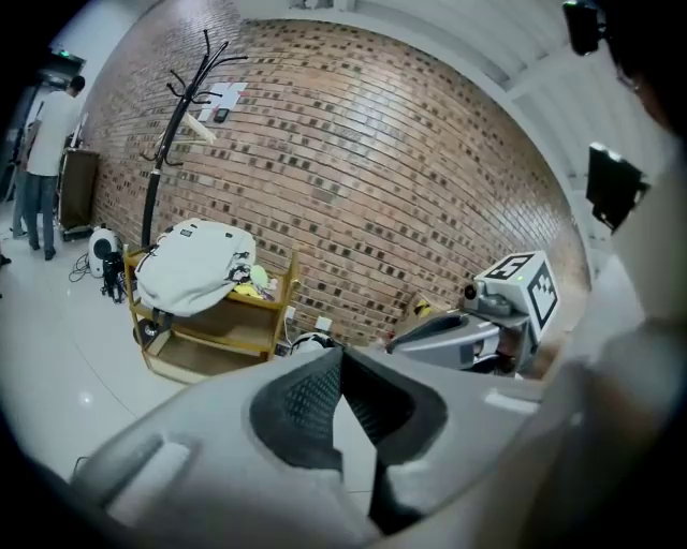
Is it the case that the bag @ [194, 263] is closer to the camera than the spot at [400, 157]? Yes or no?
Yes
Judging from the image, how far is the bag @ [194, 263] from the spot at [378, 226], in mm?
About 835 mm apart.
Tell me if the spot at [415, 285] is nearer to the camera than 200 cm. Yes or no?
Yes
